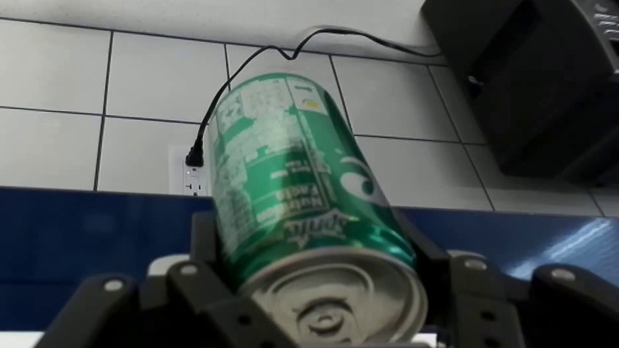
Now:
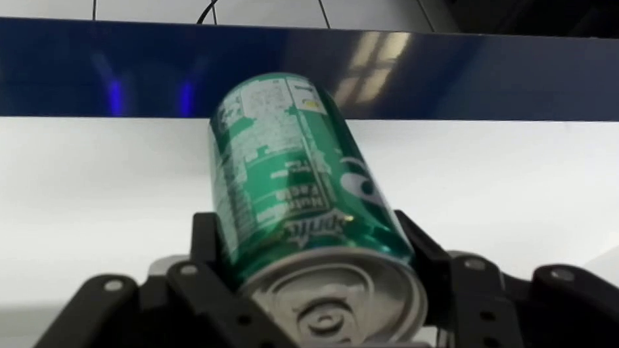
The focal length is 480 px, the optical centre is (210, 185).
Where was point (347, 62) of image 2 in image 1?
hidden
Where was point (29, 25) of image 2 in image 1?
[59, 200]
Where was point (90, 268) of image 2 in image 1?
out of view
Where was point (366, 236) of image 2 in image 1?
on the gripper
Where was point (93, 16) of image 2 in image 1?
[107, 81]
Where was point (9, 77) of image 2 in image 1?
[36, 274]
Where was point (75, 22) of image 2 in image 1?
[109, 195]
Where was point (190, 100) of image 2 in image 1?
hidden
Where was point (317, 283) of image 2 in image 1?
moved
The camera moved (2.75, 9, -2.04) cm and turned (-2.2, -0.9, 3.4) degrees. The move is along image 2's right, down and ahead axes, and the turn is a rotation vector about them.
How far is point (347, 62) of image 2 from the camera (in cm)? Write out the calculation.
Same point in image 1: hidden, so can't triangulate
Estimated depth ≈ 27.7 cm
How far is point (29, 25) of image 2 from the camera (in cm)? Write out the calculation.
Same point in image 1: (59, 200)
Lens distortion: small
Without the rotation = (59, 200) rotated by (2.2, 0.9, -3.4) degrees = (68, 190)
Disparity in y = 190 − 25 = 165 px
Pixels from centre = 190 − 185 = 5 px
Depth = (focal length × move down − pixels from centre × move ahead) ÷ disparity = (480 × 9 − 5 × (-2.04)) ÷ 165 = (4320 − (-10.2)) ÷ 165 = 4330.2 ÷ 165 = 26.2 cm
